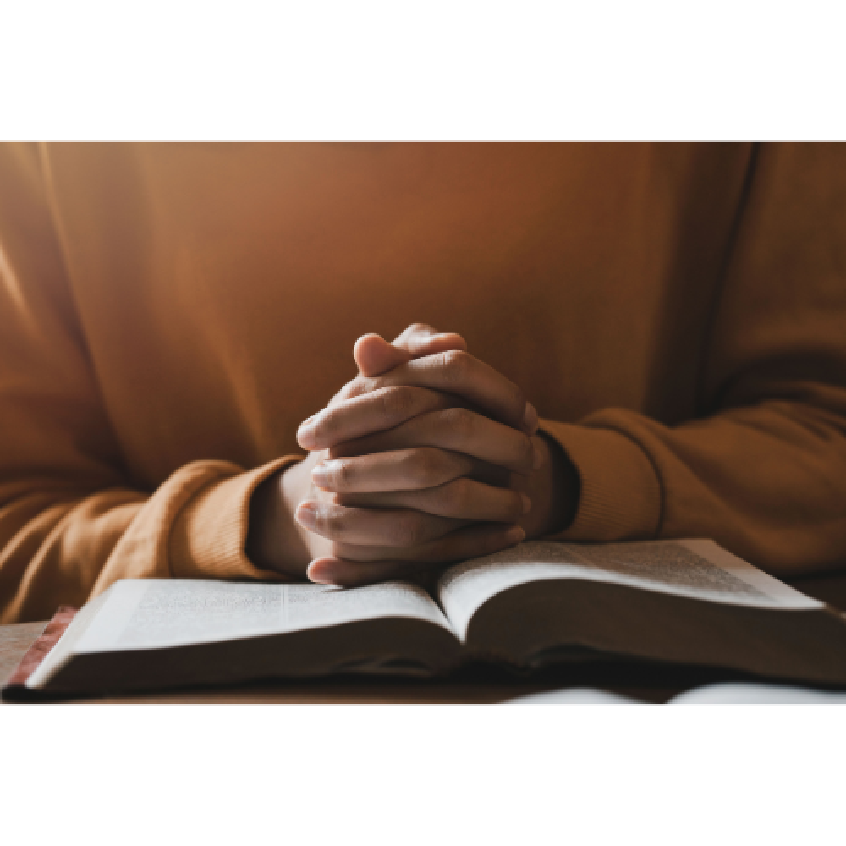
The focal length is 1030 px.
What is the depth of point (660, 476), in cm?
53.6
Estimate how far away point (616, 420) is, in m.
0.57
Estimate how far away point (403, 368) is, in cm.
47.5
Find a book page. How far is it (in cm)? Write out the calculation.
Location: (241, 611)
Endpoints: (88, 628), (430, 601)
Size in pixels = √((430 − 88)² + (628 − 601)²) = 343 px
True size ≈ 13.5 cm
Depth = focal length × true size / size in pixels = 1030 × 13.5 / 343 = 40.5 cm
